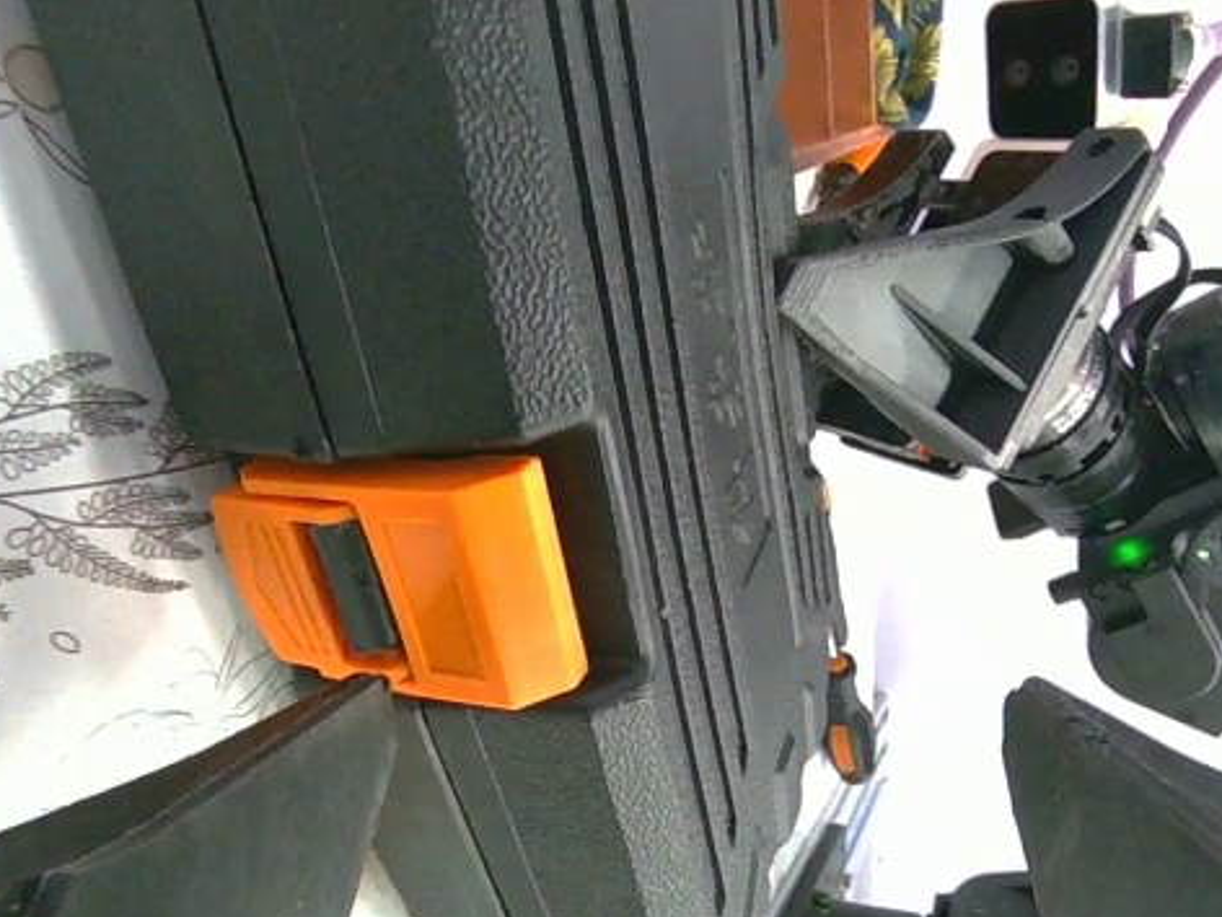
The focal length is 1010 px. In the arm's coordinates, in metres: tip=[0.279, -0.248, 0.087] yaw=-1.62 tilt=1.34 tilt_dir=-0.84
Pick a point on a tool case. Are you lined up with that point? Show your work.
Tool case: pixel (444, 195)
Going straight down, the gripper lands at: (569, 685)
Gap right in the picture ≈ -0.028 m
Gap up in the picture ≈ 0.067 m
Picture right, in the arm's axes = (cos(yaw), sin(yaw)) = (cos(-1.62), sin(-1.62)) = (-0.049, -0.999)
Picture up, in the arm's axes = (-sin(yaw), cos(yaw)) = (0.999, -0.049)
Move = gap right * picture right + gap up * picture up = -0.028 * (-0.049, -0.999) + 0.067 * (0.999, -0.049) = (0.068, 0.025) m
New position = tip + move = (0.279, -0.248) + (0.068, 0.025) = (0.347, -0.223) m
Length of the move = sqrt(0.068^2 + 0.025^2) = 0.072 m
Lined up (within 0.02 m)? 0.072 >= 0.02, so no
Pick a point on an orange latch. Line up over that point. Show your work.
Orange latch: pixel (462, 550)
Going straight down, the gripper lands at: (569, 685)
Gap right in the picture ≈ -0.018 m
Gap up in the picture ≈ 0.022 m
Picture right, in the arm's axes = (cos(yaw), sin(yaw)) = (cos(-1.62), sin(-1.62)) = (-0.049, -0.999)
Picture up, in the arm's axes = (-sin(yaw), cos(yaw)) = (0.999, -0.049)
Move = gap right * picture right + gap up * picture up = -0.018 * (-0.049, -0.999) + 0.022 * (0.999, -0.049) = (0.023, 0.017) m
New position = tip + move = (0.279, -0.248) + (0.023, 0.017) = (0.302, -0.231) m
Length of the move = sqrt(0.023^2 + 0.017^2) = 0.029 m
Lined up before moving (within 0.02 m)? 0.029 >= 0.02, so no
